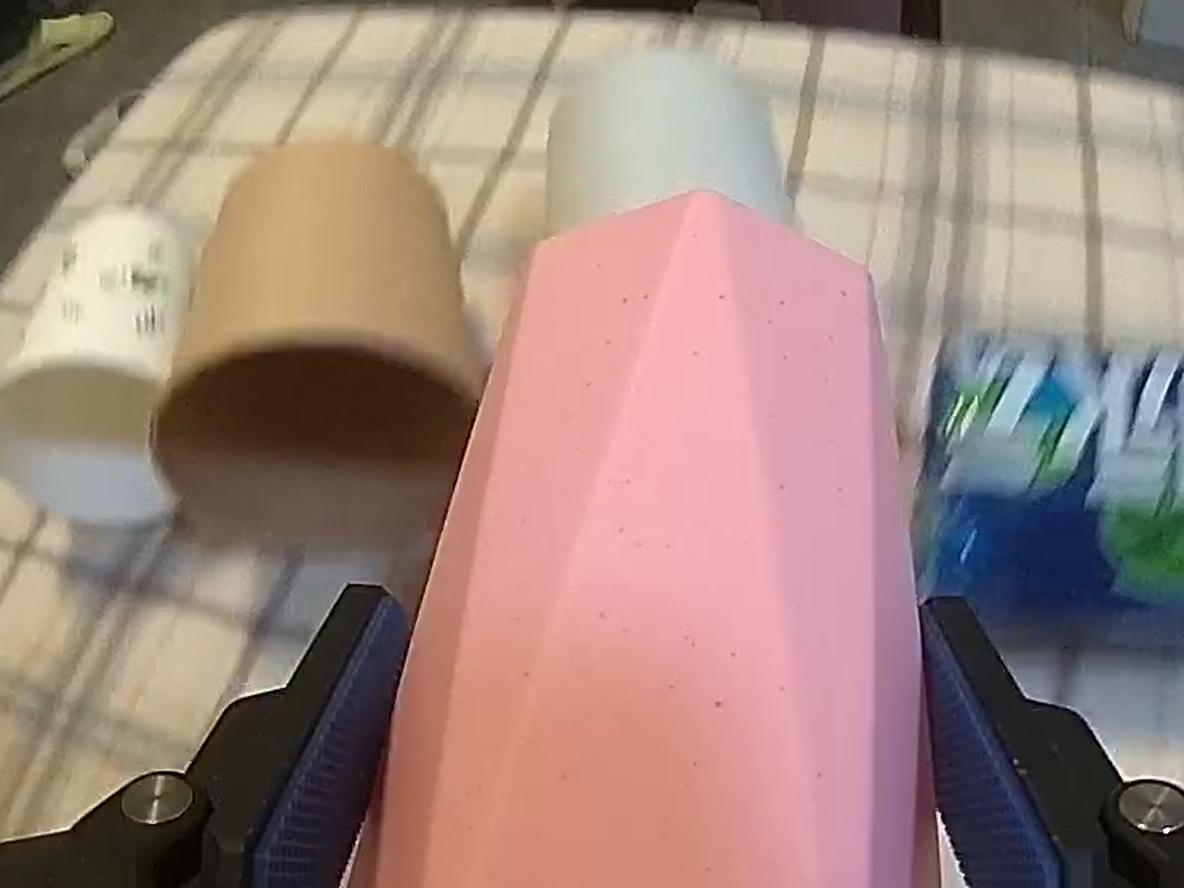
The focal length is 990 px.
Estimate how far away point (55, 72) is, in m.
1.381
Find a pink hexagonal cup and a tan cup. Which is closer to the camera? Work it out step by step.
Pink hexagonal cup: pixel (653, 804), depth: about 7.9 cm
Tan cup: pixel (324, 384), depth: about 28.7 cm
Comparison: 7.9 < 28.7
Answer: pink hexagonal cup
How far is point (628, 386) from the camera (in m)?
0.101
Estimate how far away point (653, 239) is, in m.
0.112
